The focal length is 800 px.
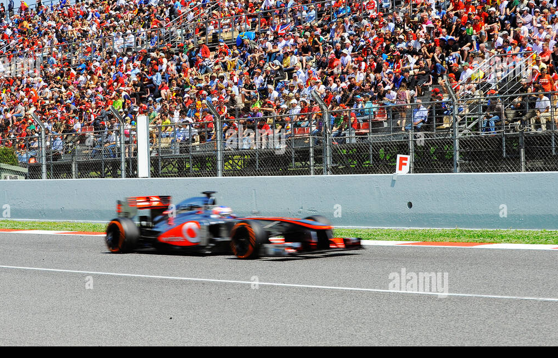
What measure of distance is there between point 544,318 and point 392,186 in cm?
765

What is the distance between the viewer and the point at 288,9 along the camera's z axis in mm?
22953

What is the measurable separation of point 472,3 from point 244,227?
11643 mm

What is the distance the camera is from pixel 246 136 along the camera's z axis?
15.0 metres

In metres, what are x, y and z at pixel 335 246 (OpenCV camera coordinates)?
(0.69, 0.83, 9.85)

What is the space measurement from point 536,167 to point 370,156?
2.80m

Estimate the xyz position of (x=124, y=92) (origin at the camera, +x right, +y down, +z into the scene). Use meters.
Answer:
(-4.57, -2.54, 23.55)

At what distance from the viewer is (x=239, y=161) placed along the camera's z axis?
49.8 ft

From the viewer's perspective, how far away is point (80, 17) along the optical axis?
106 ft

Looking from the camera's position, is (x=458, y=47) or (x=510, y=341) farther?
(x=458, y=47)

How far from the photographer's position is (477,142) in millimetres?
12989

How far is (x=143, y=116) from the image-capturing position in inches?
621

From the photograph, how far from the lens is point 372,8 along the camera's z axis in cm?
2124

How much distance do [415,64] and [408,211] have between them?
17.4ft

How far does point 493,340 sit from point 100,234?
9994 mm

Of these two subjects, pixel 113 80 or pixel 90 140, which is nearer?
pixel 90 140

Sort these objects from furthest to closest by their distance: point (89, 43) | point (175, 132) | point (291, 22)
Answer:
point (89, 43)
point (291, 22)
point (175, 132)

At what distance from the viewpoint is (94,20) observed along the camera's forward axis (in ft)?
102

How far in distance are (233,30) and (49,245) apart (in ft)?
43.8

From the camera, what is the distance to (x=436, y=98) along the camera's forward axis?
613 inches

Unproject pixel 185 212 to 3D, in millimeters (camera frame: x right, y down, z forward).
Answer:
(-1229, 436, 10548)

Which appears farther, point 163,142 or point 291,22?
point 291,22

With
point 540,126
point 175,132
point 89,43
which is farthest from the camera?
point 89,43
